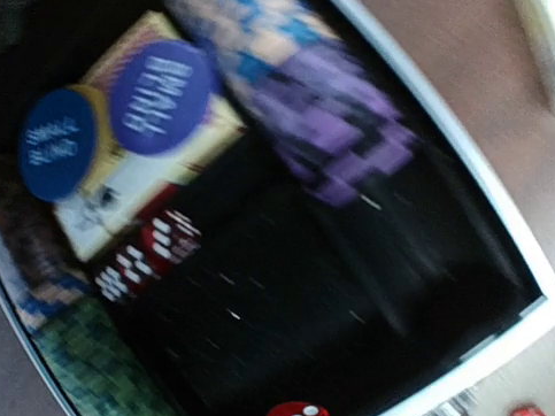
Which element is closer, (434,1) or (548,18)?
(548,18)

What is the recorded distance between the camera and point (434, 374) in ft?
0.367

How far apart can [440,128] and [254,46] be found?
64 mm

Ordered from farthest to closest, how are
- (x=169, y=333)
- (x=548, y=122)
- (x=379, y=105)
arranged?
(x=169, y=333), (x=548, y=122), (x=379, y=105)

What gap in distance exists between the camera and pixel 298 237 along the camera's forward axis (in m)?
0.151

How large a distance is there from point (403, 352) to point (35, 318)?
149 mm

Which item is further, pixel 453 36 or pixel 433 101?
pixel 453 36

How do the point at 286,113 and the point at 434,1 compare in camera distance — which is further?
the point at 434,1

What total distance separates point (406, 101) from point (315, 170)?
0.039 meters

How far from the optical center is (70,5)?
13.4 centimetres

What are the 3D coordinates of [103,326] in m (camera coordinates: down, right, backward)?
(0.049, -0.075, -0.149)

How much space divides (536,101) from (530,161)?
0.026 m

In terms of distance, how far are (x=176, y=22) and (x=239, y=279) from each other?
0.357 ft

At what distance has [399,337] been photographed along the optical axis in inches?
5.12

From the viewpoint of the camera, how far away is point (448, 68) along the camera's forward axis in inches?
5.56

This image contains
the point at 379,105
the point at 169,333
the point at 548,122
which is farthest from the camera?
the point at 169,333

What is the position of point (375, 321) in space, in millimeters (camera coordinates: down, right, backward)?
(44, 38, -143)

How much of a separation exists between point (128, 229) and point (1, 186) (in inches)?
2.68

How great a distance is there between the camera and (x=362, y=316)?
0.477ft

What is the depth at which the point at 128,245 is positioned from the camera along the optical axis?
15.4 centimetres

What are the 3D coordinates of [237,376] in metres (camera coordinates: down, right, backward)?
(0.073, -0.018, -0.157)

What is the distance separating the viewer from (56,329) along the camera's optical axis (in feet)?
0.452

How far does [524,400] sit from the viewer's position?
0.436 feet
